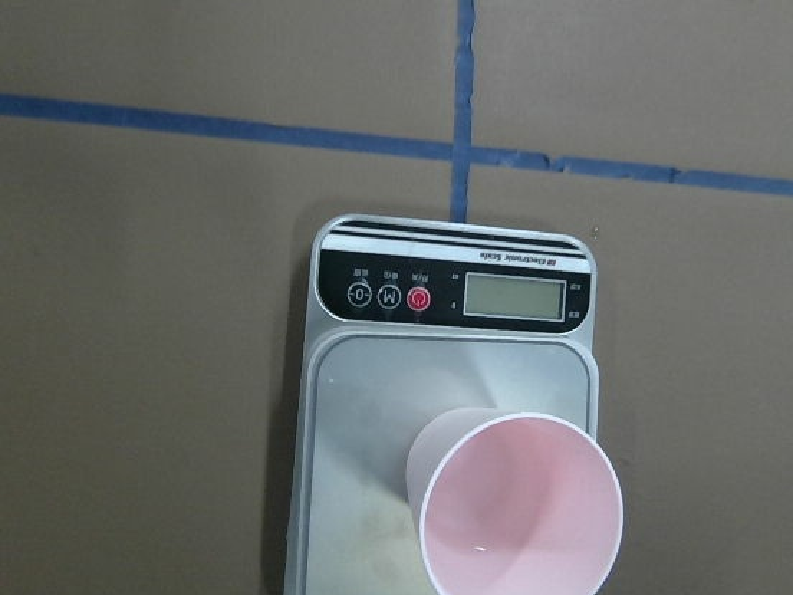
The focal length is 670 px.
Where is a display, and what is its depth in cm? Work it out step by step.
Position in the image: (493, 293)
Edge pixels: (466, 293), (564, 300)
Span in pixels = sqrt((564 - 466)^2 + (300 - 293)^2) = 98 px
Real span: about 5.3 cm
Distance from the camera = focal length * real span / span in pixels = 670 * 5.3 / 98 = 36.2 cm
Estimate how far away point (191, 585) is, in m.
0.32
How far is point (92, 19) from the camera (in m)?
0.32
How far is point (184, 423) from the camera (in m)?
0.32
